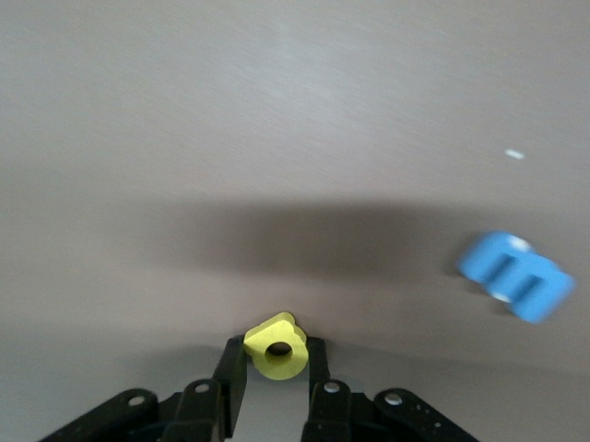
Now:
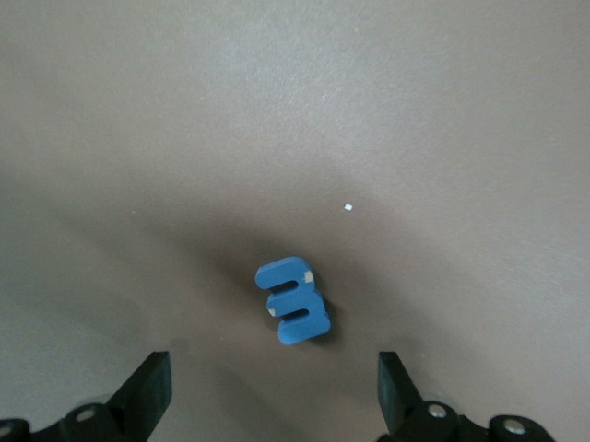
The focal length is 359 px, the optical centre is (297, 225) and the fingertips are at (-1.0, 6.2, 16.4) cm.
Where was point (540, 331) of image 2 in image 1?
out of view
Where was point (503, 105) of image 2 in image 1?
out of view
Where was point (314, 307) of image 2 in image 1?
[550, 272]
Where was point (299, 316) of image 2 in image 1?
[535, 287]
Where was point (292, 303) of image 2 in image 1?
[523, 280]
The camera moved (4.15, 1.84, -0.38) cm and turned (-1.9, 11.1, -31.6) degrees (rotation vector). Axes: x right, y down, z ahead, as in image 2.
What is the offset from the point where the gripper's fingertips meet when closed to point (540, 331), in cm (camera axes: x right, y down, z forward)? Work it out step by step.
Same point in image 1: out of view, so can't triangulate
Depth ≈ 16.7 cm
Right of the camera ≈ 11.5 cm
Down from the camera ≈ 5.1 cm
From the fingertips = (right, down, depth) - fingertips = (11.5, 5.1, 16.7) - (-1.0, 6.2, 16.4) = (12.5, -1.1, 0.3) cm
Would closing now pinch that exact spot? no
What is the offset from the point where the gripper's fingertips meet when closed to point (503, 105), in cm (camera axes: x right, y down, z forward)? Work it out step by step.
Same point in image 1: out of view, so can't triangulate
Depth ≈ 14.9 cm
Right of the camera ≈ 8.7 cm
Down from the camera ≈ -5.0 cm
From the fingertips = (right, down, depth) - fingertips = (8.7, -5.0, 14.9) - (-1.0, 6.2, 16.4) = (9.7, -11.2, -1.5) cm
Would closing now pinch that exact spot? no
